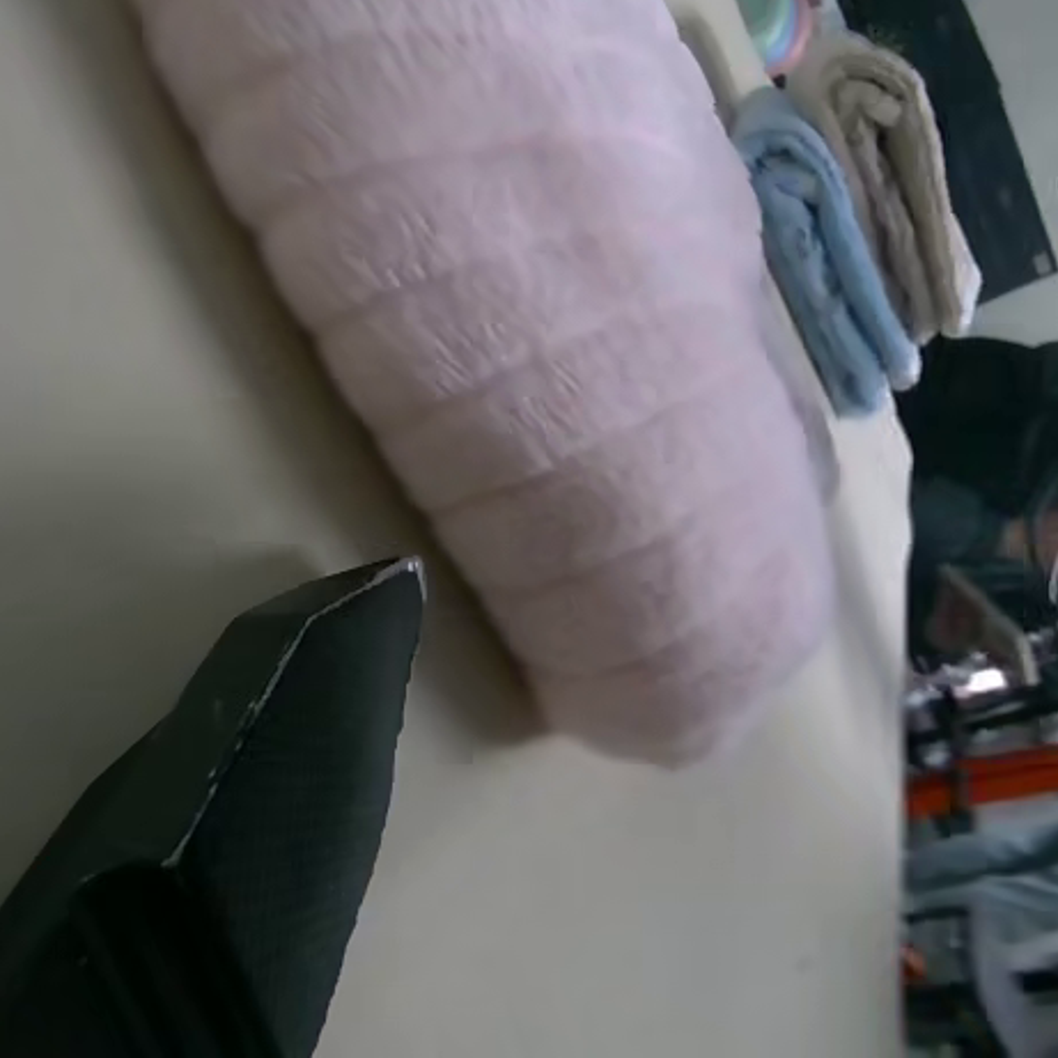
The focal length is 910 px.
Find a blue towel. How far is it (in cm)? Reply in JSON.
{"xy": [820, 242], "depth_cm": 43.3}
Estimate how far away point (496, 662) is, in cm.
11.4
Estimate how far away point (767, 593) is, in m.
0.118
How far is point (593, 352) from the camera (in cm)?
9.4
